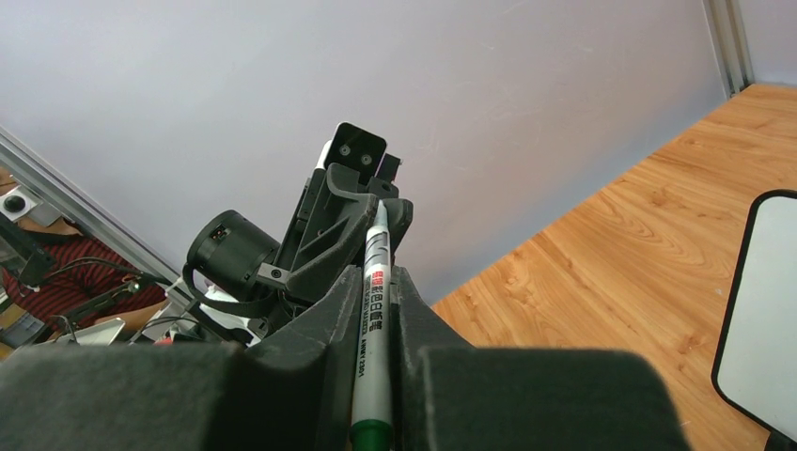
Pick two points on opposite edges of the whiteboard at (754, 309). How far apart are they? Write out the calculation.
True span ≈ 19.6 cm
Opposite edges: (754, 202), (754, 418)
Apparent span = 418 - 202 = 216 px
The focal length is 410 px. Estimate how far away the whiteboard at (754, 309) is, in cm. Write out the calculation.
Distance = focal length * true span / apparent span = 410 * 19.6 / 216 = 37.2 cm
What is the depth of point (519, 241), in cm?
80.9
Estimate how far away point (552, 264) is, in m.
0.671
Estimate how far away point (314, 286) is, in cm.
21.0
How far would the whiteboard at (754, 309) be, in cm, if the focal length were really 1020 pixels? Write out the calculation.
Distance = focal length * true span / apparent span = 1020 * 19.6 / 216 = 92.6 cm
